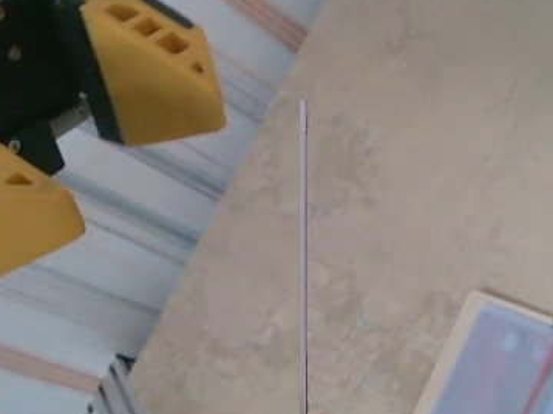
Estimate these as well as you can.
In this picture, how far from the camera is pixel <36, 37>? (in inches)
9 inches
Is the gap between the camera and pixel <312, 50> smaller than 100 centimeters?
yes
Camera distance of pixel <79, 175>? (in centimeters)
73 centimeters
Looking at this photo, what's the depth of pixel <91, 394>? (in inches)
31 inches
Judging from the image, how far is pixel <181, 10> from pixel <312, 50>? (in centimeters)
16 centimeters
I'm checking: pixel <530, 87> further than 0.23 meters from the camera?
yes
